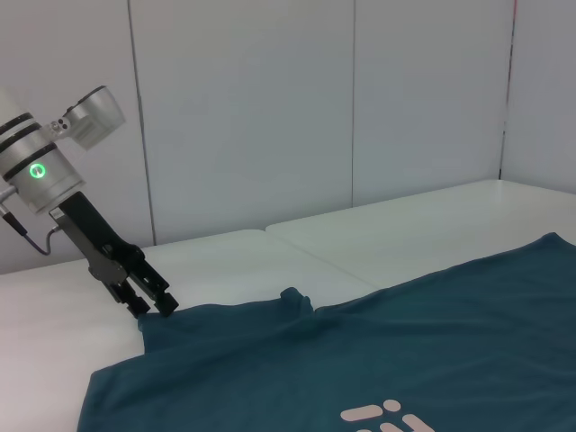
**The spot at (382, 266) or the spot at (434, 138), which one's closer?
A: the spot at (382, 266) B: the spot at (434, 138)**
A

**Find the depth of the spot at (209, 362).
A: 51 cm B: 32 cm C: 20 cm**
A

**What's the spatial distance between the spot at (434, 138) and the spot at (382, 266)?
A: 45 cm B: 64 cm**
A

